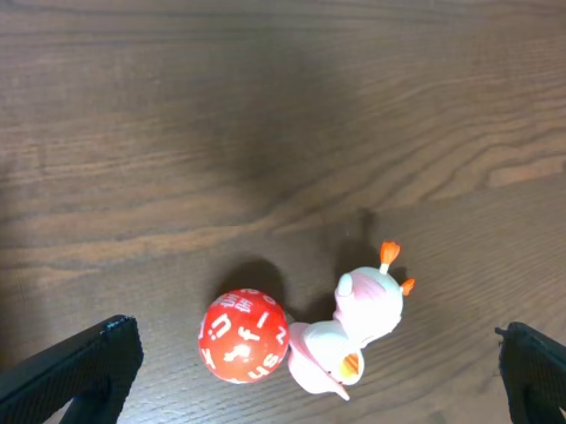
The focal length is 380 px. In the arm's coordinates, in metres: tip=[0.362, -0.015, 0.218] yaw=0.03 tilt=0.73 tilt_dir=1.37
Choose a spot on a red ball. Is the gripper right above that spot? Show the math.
Red ball: pixel (243, 337)
Spot straight below the gripper: (263, 330)
Gap right in the image ≈ -0.013 m
Gap up in the image ≈ -0.005 m
Image right, in the arm's axes = (cos(yaw), sin(yaw)) = (cos(0.03), sin(0.03)) = (1.000, 0.030)
Image up, in the arm's axes = (-sin(yaw), cos(yaw)) = (-0.030, 1.000)
Move = gap right × image right + gap up × image up = -0.013 × (1.000, 0.030) + (-0.005) × (-0.030, 1.000) = (-0.013, -0.005) m
New position = tip + move = (0.362, -0.015) + (-0.013, -0.005) = (0.349, -0.020) m
Length of the move = √((-0.013)² + (-0.005)²) = 0.014 m
Lined up (within 0.02 m)? 0.014 < 0.02, so yes
